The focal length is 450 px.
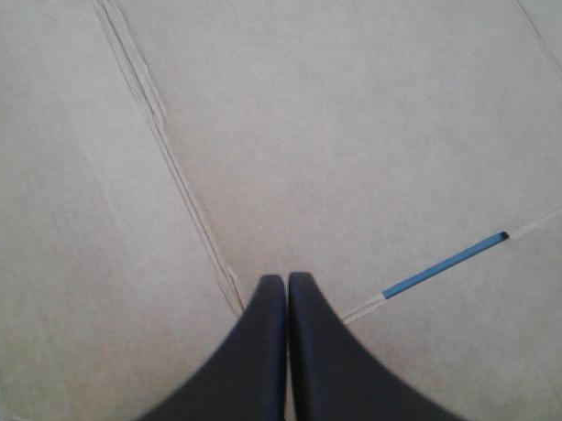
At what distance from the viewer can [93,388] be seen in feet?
0.700

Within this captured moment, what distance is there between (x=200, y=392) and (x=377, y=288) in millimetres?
161

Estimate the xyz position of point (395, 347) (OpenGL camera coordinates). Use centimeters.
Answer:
(5.3, -6.4, -21.5)

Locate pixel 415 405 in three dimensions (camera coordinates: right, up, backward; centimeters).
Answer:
(1.8, -2.7, -6.4)

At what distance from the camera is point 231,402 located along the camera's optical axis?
66 millimetres

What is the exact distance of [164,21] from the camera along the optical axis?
0.236 meters

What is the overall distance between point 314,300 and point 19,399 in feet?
0.592

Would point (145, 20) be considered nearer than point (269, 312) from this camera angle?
No

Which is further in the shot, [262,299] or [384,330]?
[384,330]

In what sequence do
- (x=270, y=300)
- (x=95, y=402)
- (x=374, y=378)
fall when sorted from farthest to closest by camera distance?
(x=95, y=402) → (x=270, y=300) → (x=374, y=378)

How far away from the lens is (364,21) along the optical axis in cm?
24.1

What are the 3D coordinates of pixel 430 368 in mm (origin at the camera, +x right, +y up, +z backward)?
(69, -73, -214)

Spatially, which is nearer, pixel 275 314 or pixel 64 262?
pixel 275 314

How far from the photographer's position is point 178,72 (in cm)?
23.3

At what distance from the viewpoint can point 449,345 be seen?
0.215m

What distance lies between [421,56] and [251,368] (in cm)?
21.2

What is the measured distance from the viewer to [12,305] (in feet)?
0.712

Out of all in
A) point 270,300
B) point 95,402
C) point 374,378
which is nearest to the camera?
point 374,378

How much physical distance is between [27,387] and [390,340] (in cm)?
16.8

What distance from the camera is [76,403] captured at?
213mm

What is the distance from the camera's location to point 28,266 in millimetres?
219

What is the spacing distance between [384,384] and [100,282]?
17.9cm
